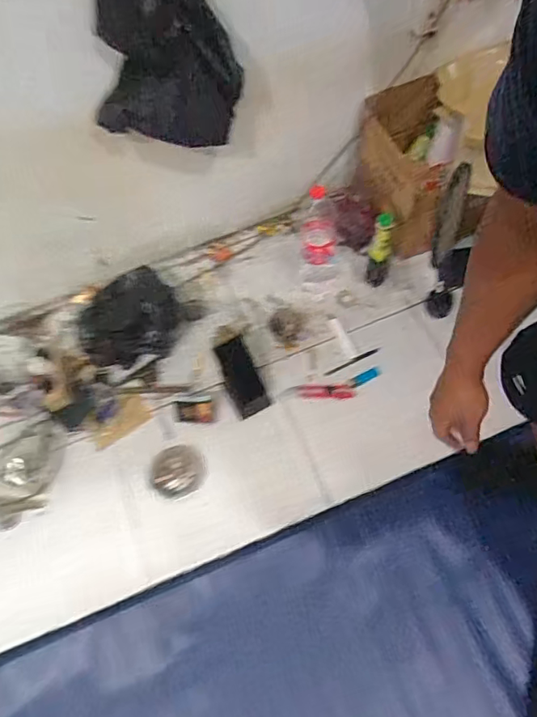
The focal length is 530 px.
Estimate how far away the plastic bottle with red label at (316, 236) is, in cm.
132.6
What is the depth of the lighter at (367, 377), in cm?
129.6
